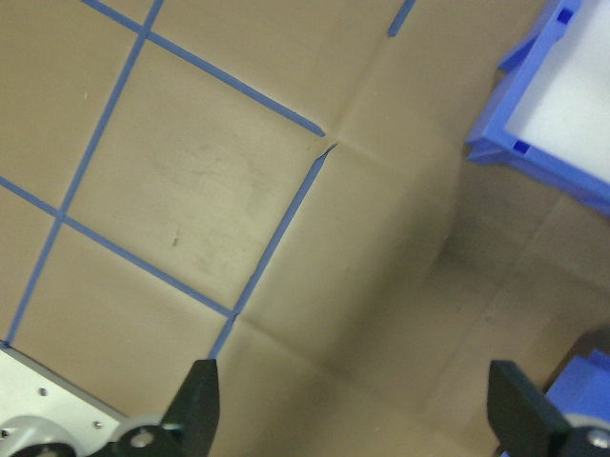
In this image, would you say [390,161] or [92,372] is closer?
[390,161]

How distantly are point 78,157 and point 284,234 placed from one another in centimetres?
25.9

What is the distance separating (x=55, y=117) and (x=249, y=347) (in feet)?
1.15

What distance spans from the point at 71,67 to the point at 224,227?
253 millimetres

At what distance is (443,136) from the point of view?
461mm

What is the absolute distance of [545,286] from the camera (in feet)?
1.52

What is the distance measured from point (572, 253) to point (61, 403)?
0.62 meters

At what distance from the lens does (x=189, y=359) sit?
52.8cm

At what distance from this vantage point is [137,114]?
0.50m

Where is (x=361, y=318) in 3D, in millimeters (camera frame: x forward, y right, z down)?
(495, 59, 101)

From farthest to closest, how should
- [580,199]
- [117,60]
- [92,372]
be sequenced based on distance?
[92,372] > [117,60] > [580,199]

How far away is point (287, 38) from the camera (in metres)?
0.47

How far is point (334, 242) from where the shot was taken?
48.9 centimetres

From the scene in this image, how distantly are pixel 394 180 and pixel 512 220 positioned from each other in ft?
0.42

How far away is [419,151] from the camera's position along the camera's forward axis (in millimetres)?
465

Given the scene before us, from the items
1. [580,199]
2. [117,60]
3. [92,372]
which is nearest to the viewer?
[580,199]

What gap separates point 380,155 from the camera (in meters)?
0.47

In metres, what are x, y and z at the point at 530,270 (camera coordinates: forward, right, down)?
(0.464, 0.233, 0.044)

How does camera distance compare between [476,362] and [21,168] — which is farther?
[21,168]

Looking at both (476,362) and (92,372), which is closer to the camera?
(476,362)

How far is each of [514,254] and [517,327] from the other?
0.259 feet

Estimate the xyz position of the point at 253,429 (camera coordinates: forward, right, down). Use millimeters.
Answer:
(529, -67, 241)

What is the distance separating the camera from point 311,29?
466 millimetres
